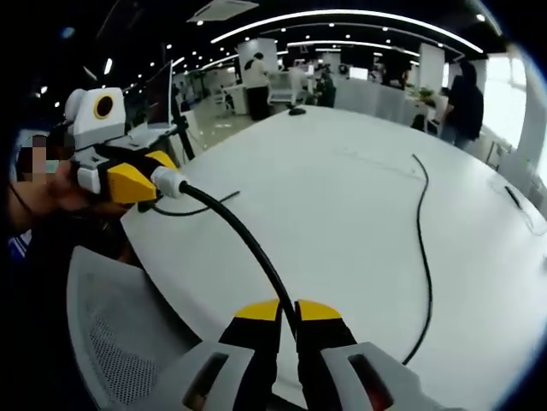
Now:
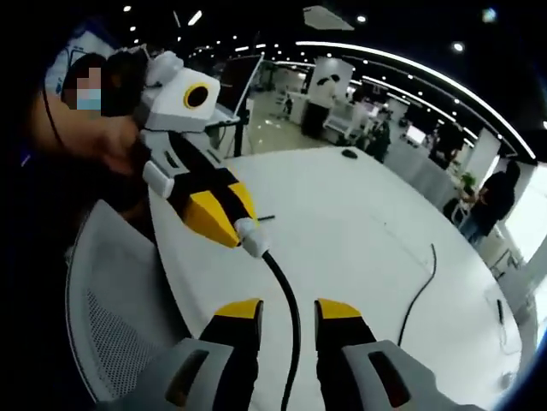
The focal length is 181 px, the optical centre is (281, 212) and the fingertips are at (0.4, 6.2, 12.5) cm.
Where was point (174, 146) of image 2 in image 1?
[98, 151]
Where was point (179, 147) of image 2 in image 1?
[102, 150]
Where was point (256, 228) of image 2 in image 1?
[168, 170]
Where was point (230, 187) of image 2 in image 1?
[146, 155]
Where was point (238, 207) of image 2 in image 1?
[154, 164]
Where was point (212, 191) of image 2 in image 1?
[128, 162]
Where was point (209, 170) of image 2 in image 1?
[127, 153]
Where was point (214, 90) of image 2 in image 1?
[119, 98]
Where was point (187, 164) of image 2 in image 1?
[108, 156]
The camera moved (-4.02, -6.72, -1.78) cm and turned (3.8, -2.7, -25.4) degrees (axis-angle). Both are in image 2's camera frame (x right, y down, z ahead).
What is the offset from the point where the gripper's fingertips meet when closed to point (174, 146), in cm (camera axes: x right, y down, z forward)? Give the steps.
In image 1: (98, 151)
Lens distortion: too large to triangulate
Depth ≈ 13.4 cm
Right of the camera ≈ -9.5 cm
Down from the camera ≈ -5.8 cm
From the fingertips = (right, down, depth) - fingertips = (-9.5, -5.8, 13.4) - (0.4, 6.2, 12.5) = (-9.9, -12.0, 0.9) cm
Between the fingers? no
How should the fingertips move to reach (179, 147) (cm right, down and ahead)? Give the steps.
In image 1: (102, 150)
Lens distortion: too large to triangulate
Depth ≈ 13.8 cm
Right of the camera ≈ -9.2 cm
Down from the camera ≈ -5.8 cm
From the fingertips = (right, down, depth) - fingertips = (-9.2, -5.8, 13.8) - (0.4, 6.2, 12.5) = (-9.6, -12.0, 1.3) cm
Between the fingers? no
